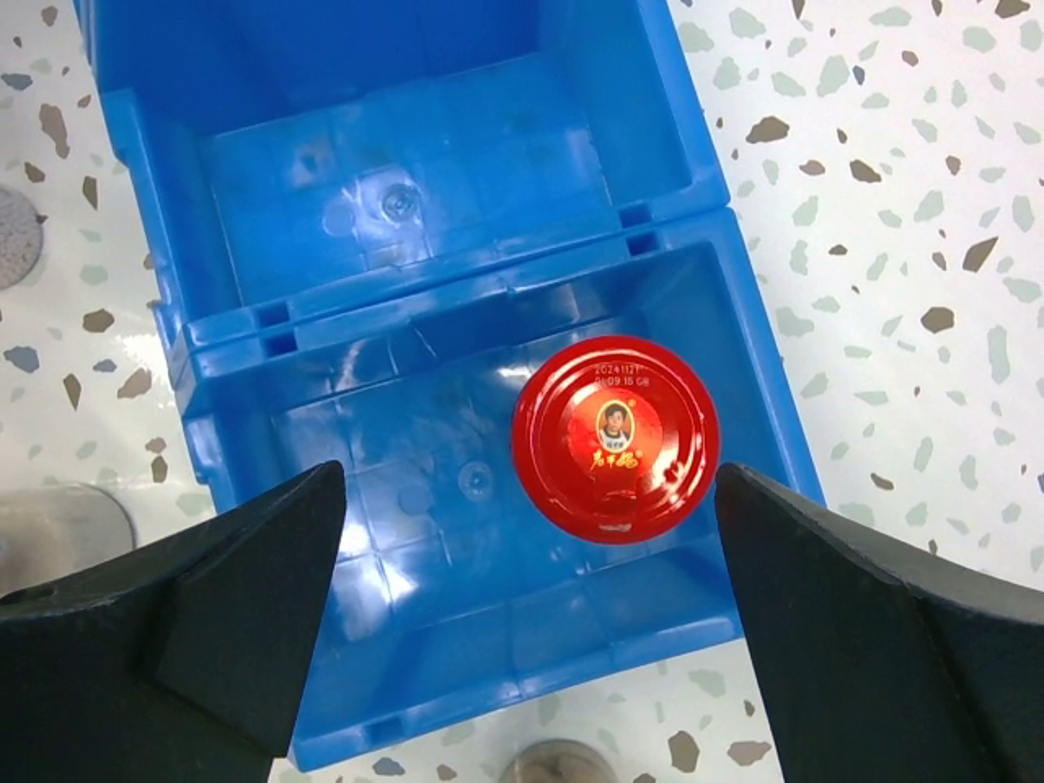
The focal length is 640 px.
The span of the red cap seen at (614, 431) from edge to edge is 6.5 centimeters.
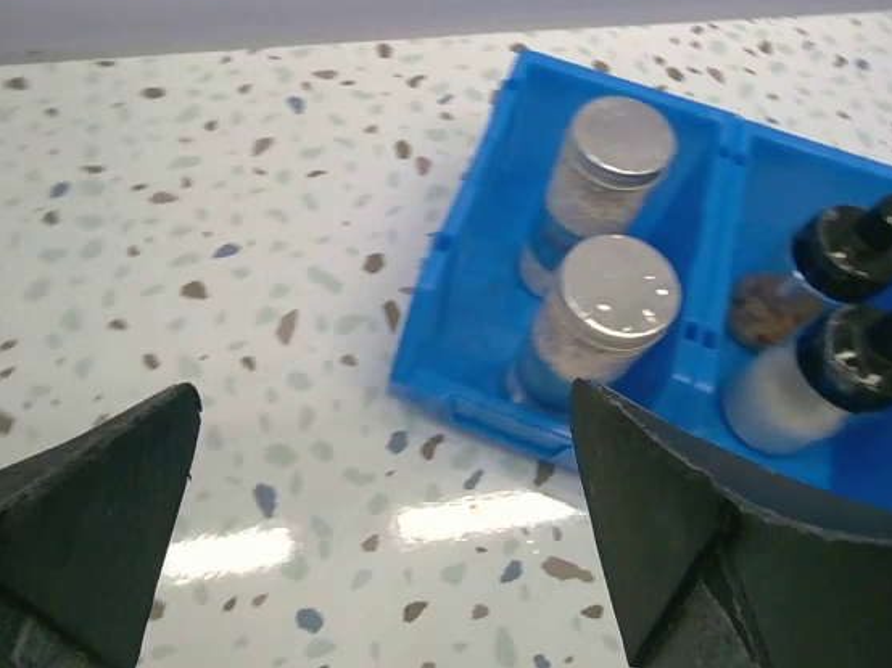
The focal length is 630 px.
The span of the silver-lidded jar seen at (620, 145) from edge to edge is 5.3 centimeters.
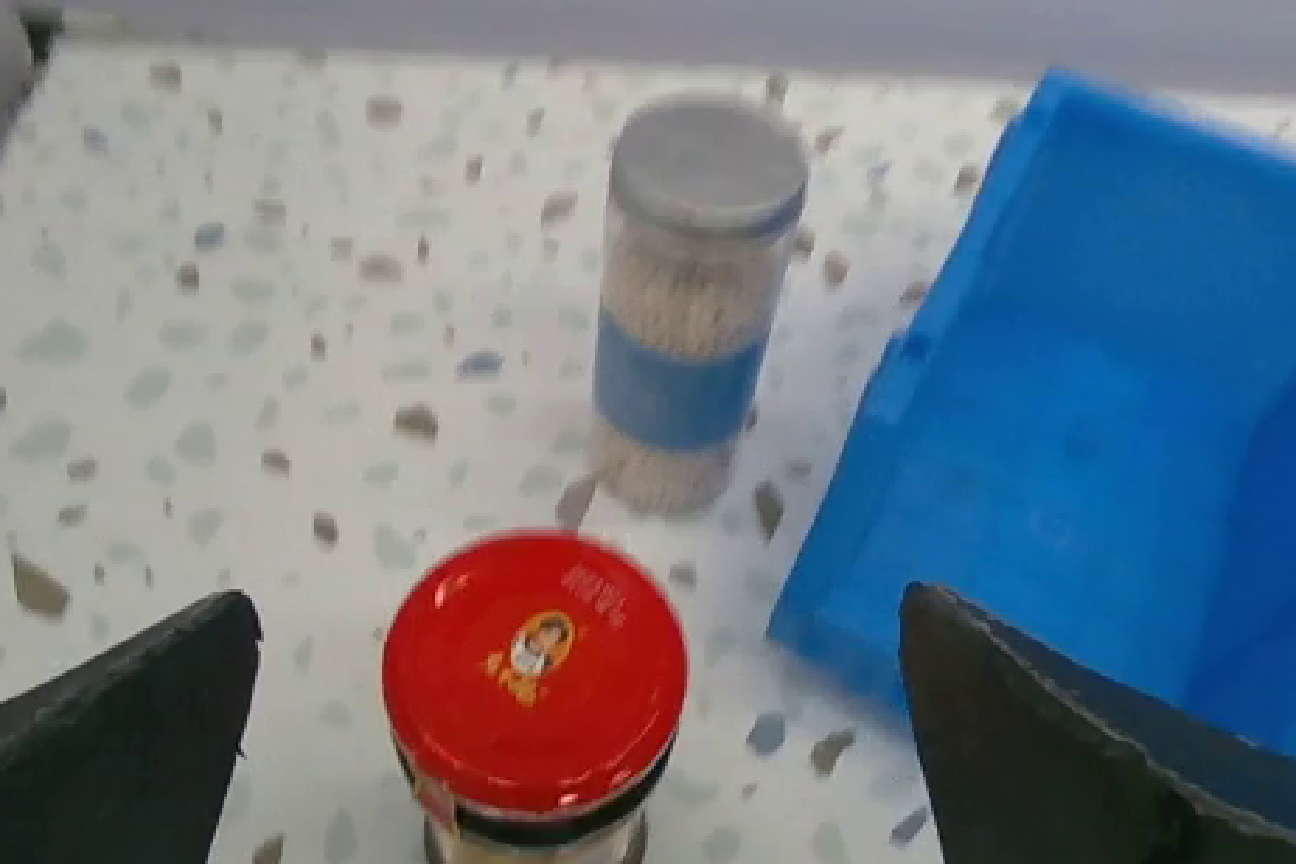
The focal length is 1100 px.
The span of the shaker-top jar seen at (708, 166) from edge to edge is 5.5 centimeters.
